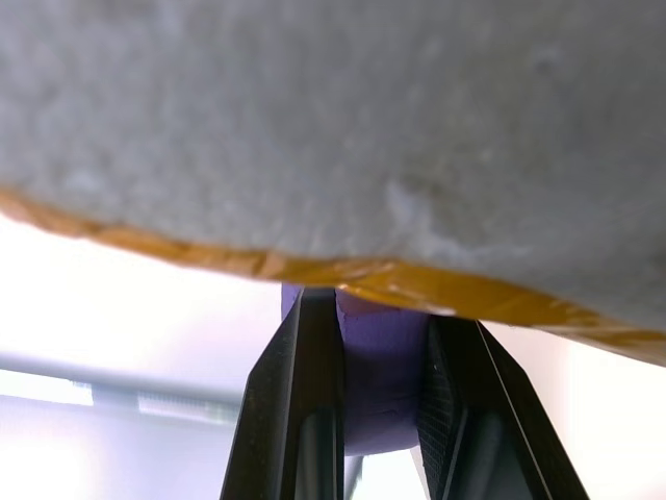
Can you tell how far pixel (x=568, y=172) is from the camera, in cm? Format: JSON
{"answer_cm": 5}
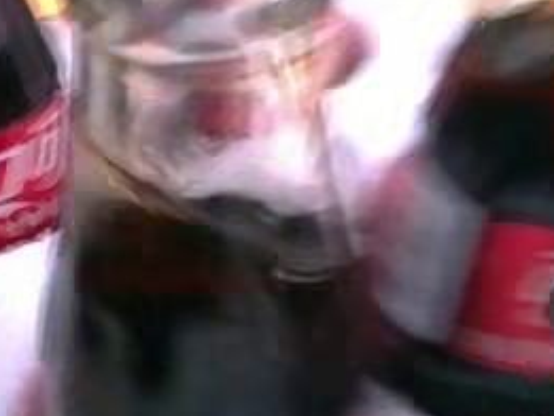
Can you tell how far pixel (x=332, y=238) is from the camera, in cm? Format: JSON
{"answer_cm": 10}
